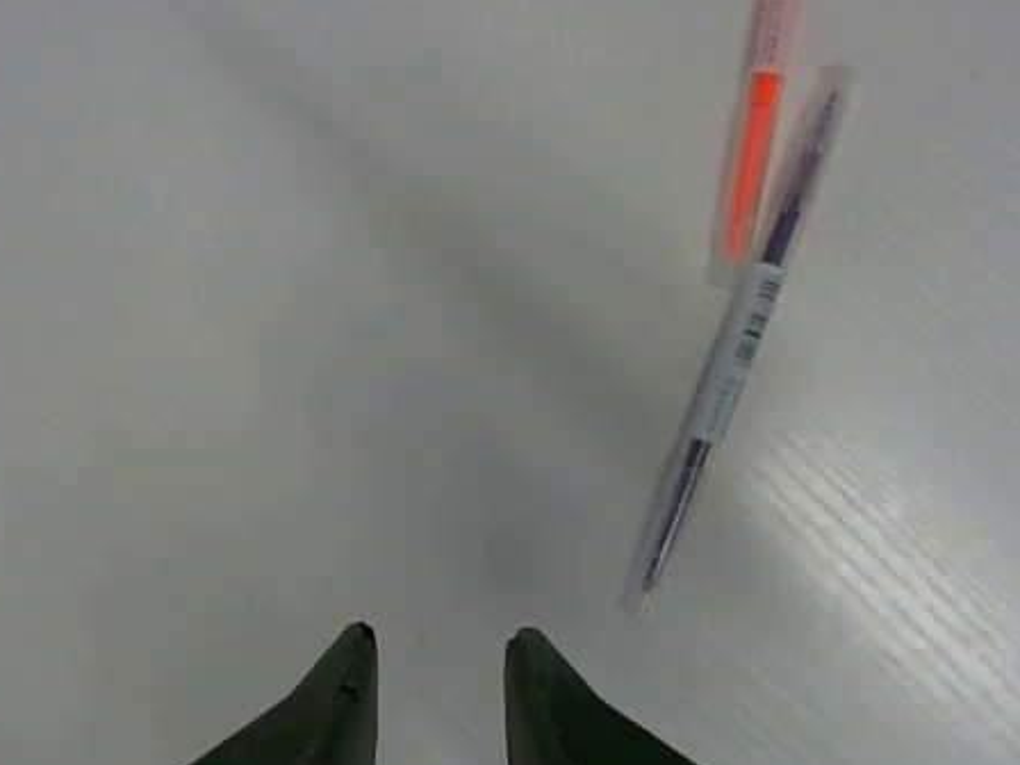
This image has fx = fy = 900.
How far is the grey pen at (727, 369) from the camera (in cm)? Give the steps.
Physical size ~ 14.5 cm
Edges: (642, 590), (842, 72)
Size in the image = sqrt((842 - 642)**2 + (590 - 72)**2) = 555 px
Depth = focal length * physical size / size in the image = 900 * 14.5 / 555 = 23.5 cm
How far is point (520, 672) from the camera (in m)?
0.121
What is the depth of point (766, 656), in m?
0.248
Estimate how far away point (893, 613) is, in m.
0.238
